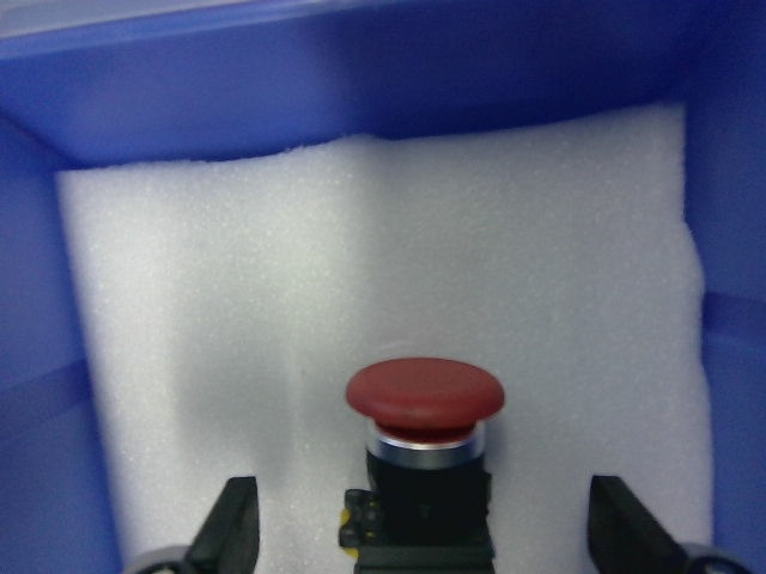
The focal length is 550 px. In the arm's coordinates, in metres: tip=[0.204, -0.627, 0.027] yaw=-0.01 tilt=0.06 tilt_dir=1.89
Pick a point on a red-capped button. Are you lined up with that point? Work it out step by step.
Red-capped button: pixel (435, 400)
Going straight down, the gripper lands at: (429, 488)
Error right in the picture ≈ 0.001 m
Error up in the picture ≈ 0.035 m
Picture right, in the arm's axes = (cos(yaw), sin(yaw)) = (cos(-0.01), sin(-0.01)) = (1.000, -0.010)
Picture up, in the arm's axes = (-sin(yaw), cos(yaw)) = (0.010, 1.000)
Move = error right × picture right + error up × picture up = 0.001 × (1.000, -0.010) + 0.035 × (0.010, 1.000) = (0.001, 0.035) m
Goal = tip + move = (0.204, -0.627) + (0.001, 0.035) = (0.205, -0.592) m
Distance to move = √(0.001² + 0.035²) = 0.035 m
Lined up (within 0.02 m)? 0.035 ≥ 0.02, so no
